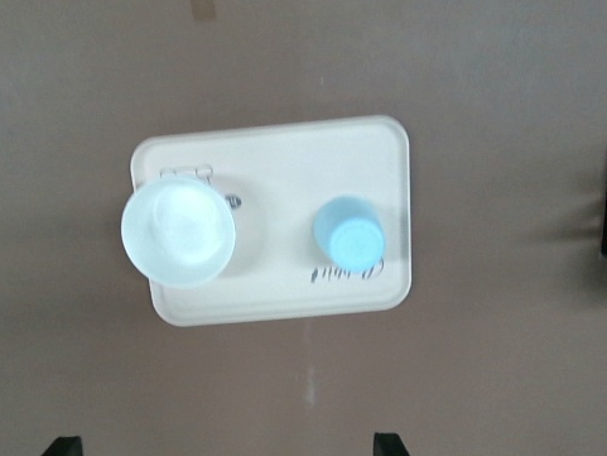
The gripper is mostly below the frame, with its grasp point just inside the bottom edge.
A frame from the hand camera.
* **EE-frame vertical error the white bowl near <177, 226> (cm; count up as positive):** +6.3
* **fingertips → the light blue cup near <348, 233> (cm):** 33.1
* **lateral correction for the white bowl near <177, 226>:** left
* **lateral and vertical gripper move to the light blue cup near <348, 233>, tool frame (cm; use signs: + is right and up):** (+9.4, +5.9)
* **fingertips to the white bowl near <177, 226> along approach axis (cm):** 38.9
